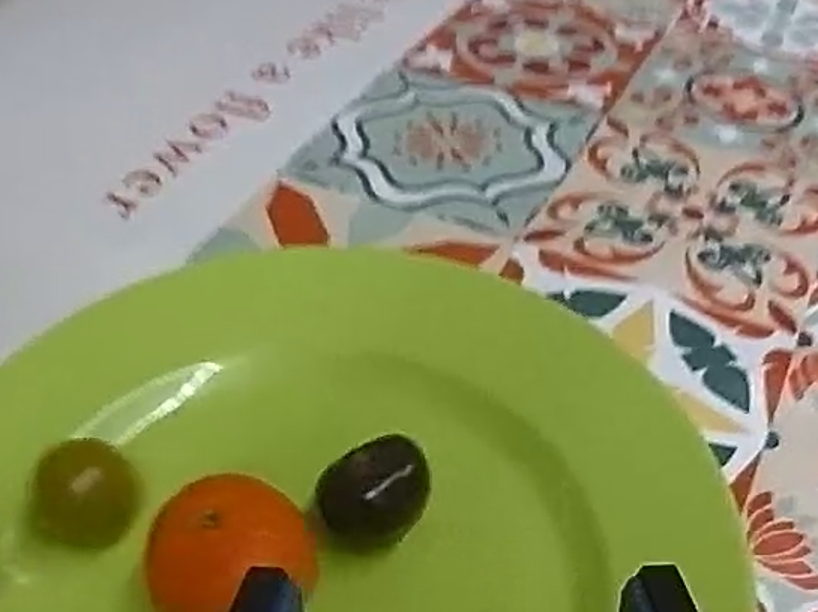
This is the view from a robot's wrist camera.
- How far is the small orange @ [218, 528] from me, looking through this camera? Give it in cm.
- 19.8 cm
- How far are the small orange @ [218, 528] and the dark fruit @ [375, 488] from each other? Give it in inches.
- 1.5 in
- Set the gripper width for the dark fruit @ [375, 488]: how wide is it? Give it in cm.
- 2.9 cm
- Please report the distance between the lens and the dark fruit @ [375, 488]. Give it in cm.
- 21.7 cm
